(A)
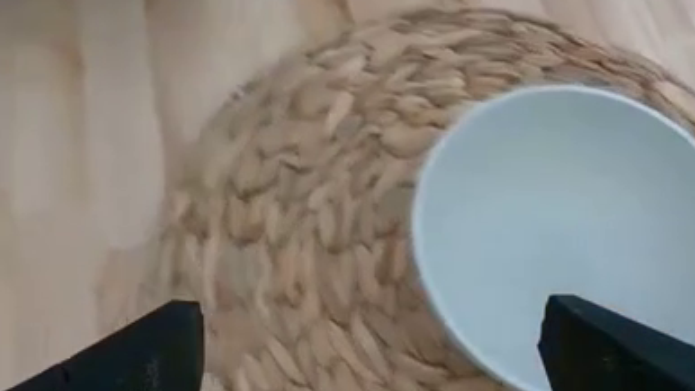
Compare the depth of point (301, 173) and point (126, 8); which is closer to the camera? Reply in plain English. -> Out of point (301, 173) and point (126, 8), closest to the camera is point (301, 173).
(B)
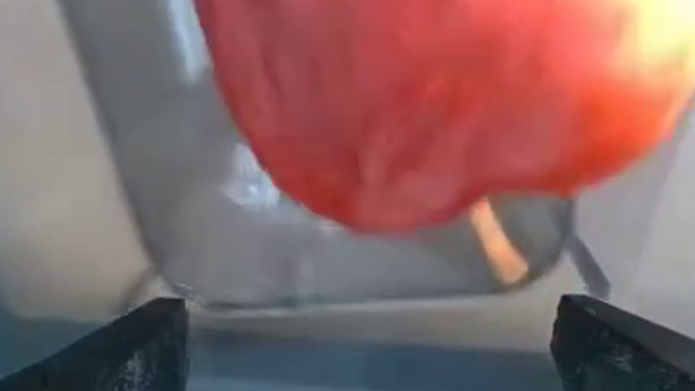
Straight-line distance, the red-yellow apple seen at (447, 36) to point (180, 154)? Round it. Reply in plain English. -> The estimated distance from point (180, 154) to the red-yellow apple seen at (447, 36) is 0.08 meters.
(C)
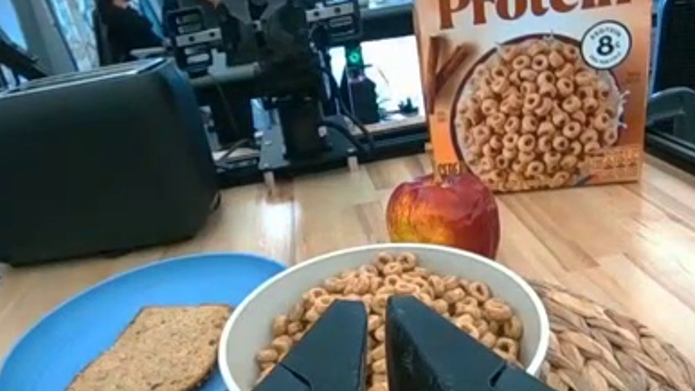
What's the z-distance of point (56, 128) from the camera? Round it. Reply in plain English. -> From where the picture was taken, point (56, 128) is about 0.54 meters away.
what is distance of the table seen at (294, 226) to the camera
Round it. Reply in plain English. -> Looking through the camera, the table seen at (294, 226) is about 0.61 meters away.
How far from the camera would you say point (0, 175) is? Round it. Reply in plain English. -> The distance from the camera to point (0, 175) is 0.56 meters.
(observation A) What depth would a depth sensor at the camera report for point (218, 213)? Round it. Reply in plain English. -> From where the picture was taken, point (218, 213) is about 0.33 meters away.
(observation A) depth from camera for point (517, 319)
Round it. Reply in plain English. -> Relative to the camera, point (517, 319) sits at a depth of 0.29 meters.
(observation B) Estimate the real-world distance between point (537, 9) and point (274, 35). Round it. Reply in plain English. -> Point (537, 9) and point (274, 35) are 0.04 meters apart.
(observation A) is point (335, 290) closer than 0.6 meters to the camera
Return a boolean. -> True
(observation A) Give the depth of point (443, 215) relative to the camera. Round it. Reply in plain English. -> The camera sees point (443, 215) at a depth of 0.27 meters.
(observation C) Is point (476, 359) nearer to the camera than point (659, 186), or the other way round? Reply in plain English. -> Between point (659, 186) and point (476, 359), the one more in the foreground is point (476, 359).
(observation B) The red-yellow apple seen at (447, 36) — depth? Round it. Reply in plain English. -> Along the camera's viewing axis, the red-yellow apple seen at (447, 36) is 0.08 meters out.
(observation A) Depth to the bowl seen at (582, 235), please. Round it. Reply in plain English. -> The camera is separated from the bowl seen at (582, 235) by 0.31 meters.
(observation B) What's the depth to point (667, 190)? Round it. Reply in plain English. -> The camera sees point (667, 190) at a depth of 0.14 meters.
